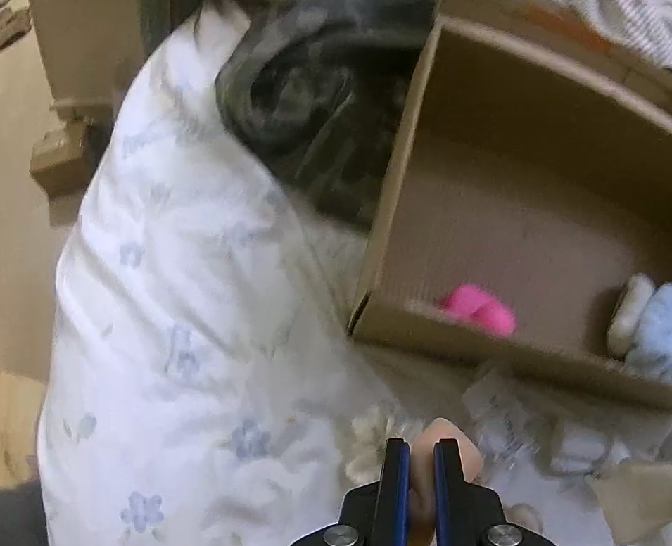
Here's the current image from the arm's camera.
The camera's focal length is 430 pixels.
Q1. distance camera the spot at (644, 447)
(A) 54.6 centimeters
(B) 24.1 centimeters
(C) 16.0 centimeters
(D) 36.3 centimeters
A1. B

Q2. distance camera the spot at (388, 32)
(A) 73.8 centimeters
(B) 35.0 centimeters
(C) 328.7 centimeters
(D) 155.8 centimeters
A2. B

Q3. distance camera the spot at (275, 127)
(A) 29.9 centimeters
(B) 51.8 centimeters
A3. A

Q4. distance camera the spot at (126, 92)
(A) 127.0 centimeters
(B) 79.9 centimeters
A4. B

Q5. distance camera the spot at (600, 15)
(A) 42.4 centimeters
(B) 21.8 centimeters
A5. A

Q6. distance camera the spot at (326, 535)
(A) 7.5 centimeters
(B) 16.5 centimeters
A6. A

